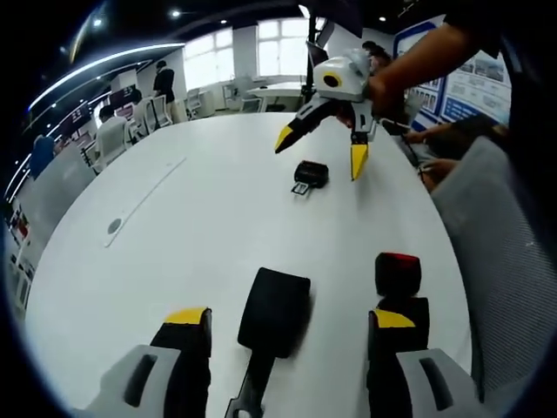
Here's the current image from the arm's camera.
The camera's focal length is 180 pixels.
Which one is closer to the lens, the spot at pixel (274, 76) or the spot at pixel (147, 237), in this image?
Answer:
The spot at pixel (147, 237) is closest.
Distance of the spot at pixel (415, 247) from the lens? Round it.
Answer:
Its depth is about 0.21m.
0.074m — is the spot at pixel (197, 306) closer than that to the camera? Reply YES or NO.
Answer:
NO
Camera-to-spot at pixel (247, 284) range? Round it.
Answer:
The camera is 0.19m from the spot at pixel (247, 284).
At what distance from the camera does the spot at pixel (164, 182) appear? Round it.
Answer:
Roughly 0.33m.
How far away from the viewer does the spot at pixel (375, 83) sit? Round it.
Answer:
Somewhere near 0.20m.
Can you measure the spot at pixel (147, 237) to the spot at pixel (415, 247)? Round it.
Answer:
Looks like 0.40m.
